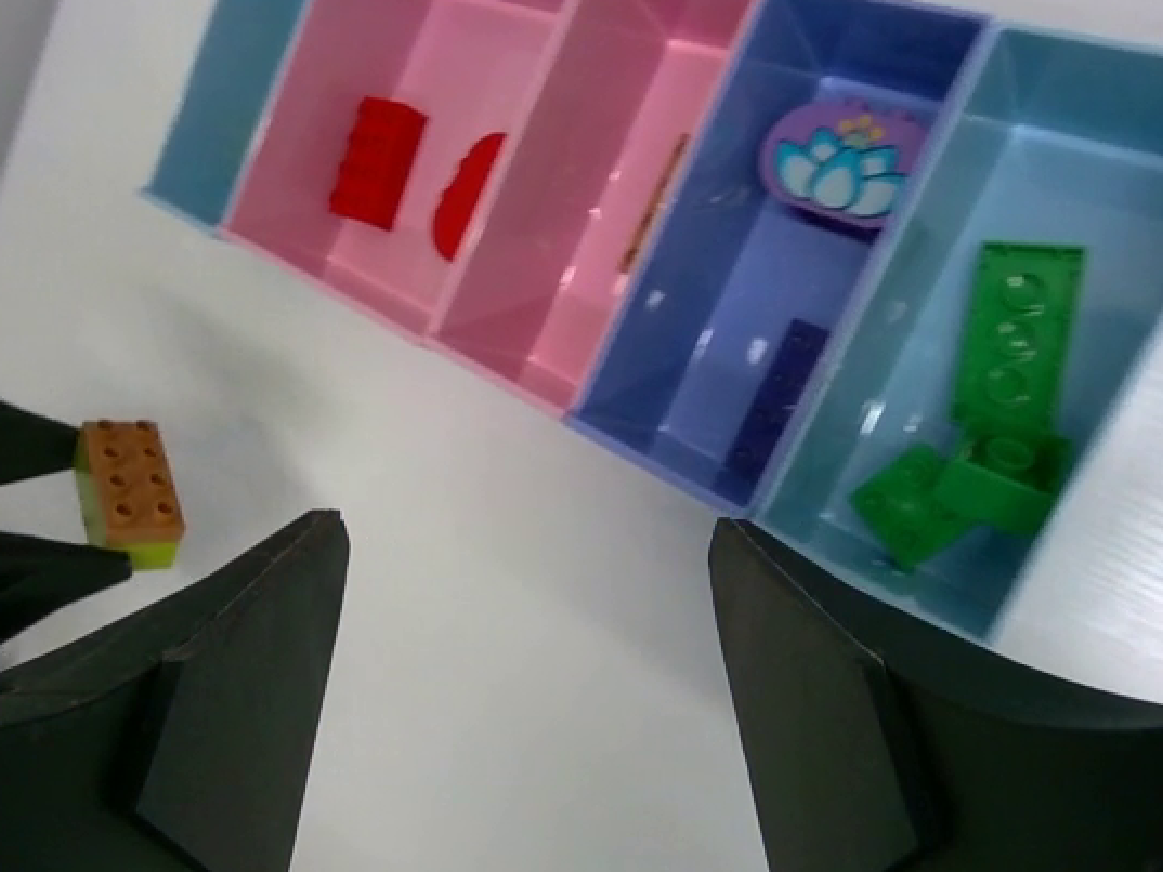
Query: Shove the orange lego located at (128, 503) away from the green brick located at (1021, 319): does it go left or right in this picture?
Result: Left.
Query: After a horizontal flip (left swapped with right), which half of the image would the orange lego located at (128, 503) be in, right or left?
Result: Right.
